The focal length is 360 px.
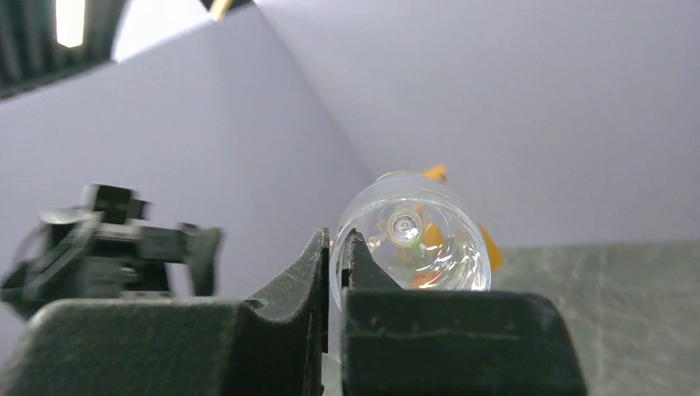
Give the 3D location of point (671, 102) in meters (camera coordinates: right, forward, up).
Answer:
(0.460, 0.517, 0.137)

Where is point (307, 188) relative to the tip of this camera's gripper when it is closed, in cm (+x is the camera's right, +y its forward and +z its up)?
(-12.9, 83.6, 4.0)

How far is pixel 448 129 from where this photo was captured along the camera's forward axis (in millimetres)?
812

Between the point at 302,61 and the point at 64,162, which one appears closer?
the point at 64,162

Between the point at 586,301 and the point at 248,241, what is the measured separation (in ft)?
2.353

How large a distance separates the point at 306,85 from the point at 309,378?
41.16 inches

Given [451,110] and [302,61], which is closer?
[451,110]

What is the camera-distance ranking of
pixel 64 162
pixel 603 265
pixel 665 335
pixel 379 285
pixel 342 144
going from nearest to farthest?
1. pixel 379 285
2. pixel 665 335
3. pixel 603 265
4. pixel 64 162
5. pixel 342 144

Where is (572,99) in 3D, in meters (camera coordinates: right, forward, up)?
(0.366, 0.603, 0.165)

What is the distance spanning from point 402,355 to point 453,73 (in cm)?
76.5

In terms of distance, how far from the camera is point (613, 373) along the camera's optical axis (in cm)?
48.6

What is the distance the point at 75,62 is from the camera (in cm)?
289.3

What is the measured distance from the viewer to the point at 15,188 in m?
0.679

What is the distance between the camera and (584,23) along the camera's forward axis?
1.742 feet

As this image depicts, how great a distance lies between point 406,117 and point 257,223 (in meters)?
0.452

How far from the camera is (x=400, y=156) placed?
96.4 centimetres

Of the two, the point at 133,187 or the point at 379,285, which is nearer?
the point at 379,285

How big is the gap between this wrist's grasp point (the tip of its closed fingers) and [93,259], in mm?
282

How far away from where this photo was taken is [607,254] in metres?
0.678

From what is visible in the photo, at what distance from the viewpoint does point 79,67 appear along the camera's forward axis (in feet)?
9.716

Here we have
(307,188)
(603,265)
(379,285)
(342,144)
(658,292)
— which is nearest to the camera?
(379,285)

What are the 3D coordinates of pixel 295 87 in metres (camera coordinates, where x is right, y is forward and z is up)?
(-0.172, 1.016, 0.308)

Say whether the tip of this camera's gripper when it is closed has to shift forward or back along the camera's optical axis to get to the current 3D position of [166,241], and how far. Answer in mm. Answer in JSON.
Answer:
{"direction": "forward", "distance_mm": 224}

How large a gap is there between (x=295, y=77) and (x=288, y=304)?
40.42 inches

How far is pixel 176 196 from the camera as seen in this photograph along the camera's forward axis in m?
0.811

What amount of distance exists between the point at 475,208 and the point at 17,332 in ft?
3.191

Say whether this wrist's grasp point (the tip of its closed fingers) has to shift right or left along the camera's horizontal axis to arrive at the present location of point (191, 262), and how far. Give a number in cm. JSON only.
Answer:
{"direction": "left", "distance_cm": 15.5}
